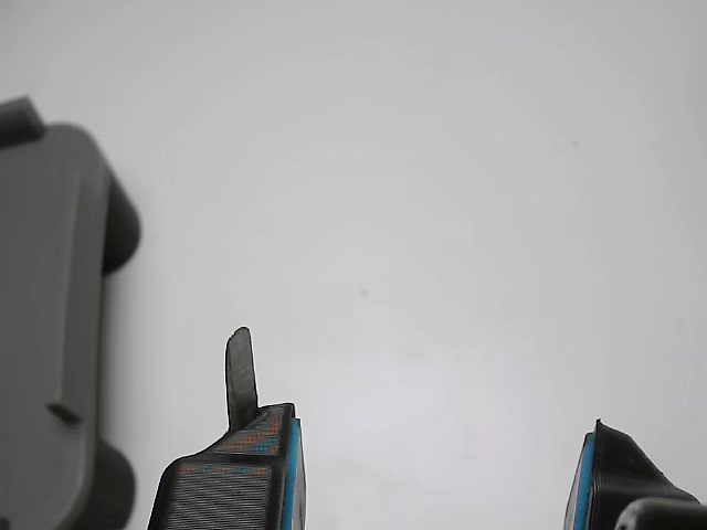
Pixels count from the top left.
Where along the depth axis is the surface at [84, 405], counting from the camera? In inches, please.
Somewhere near 9.4 in.
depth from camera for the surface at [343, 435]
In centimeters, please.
Roughly 28.5 cm from the viewpoint.
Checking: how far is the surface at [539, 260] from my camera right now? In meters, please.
Depth: 0.311 m.
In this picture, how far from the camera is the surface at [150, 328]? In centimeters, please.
Maybe 30.9 cm.
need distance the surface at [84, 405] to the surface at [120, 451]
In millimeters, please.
About 55 mm, straight-line.
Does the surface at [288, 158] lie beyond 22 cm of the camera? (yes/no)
Yes.
